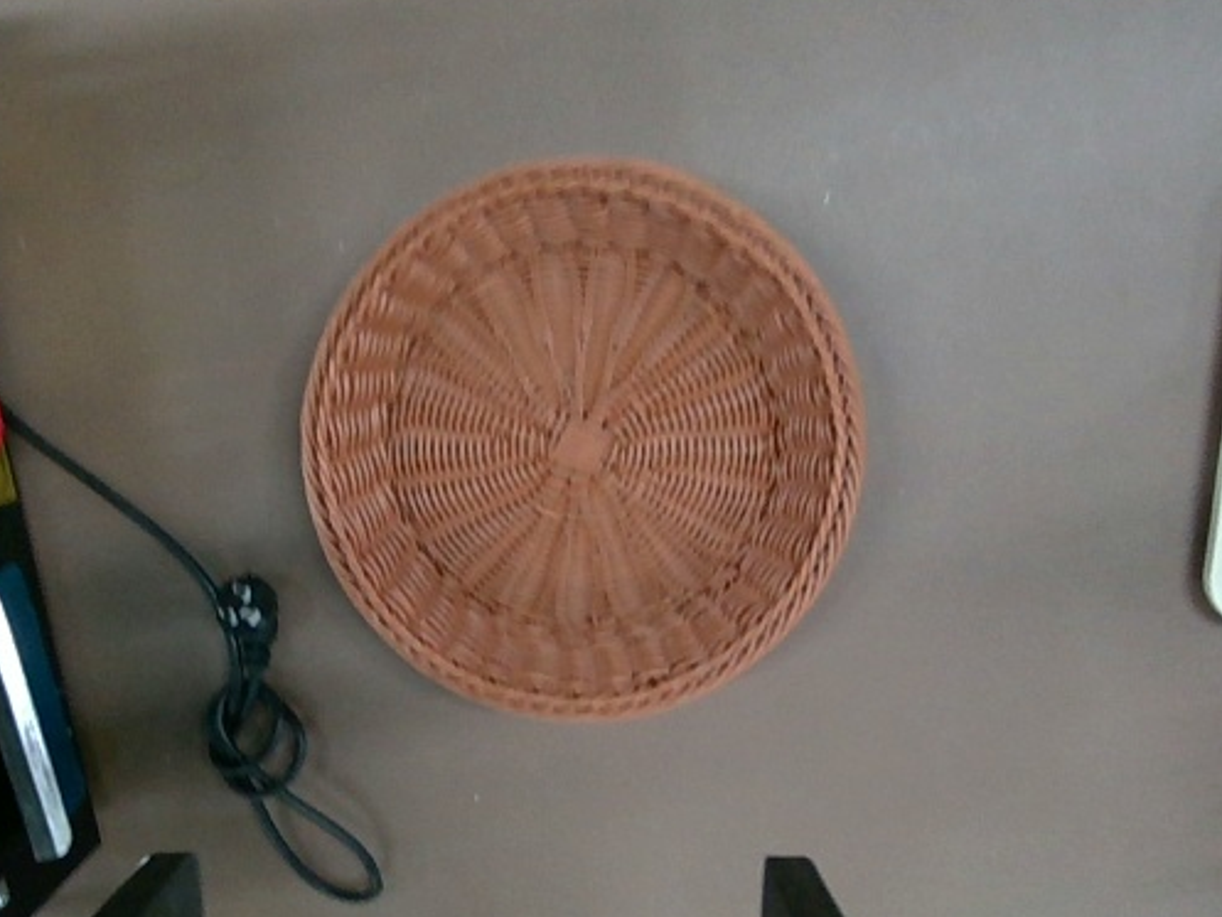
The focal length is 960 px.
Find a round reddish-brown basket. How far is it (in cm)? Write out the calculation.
Location: (583, 416)
Edge pixels: (303, 438), (861, 438)
Span in pixels = 861 − 303 = 558 px
True span ≈ 28.9 cm
Distance = focal length × true span ÷ span in pixels = 960 × 28.9 ÷ 558 = 49.7 cm
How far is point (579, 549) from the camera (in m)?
0.549
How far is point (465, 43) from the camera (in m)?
0.500
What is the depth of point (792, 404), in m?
0.513
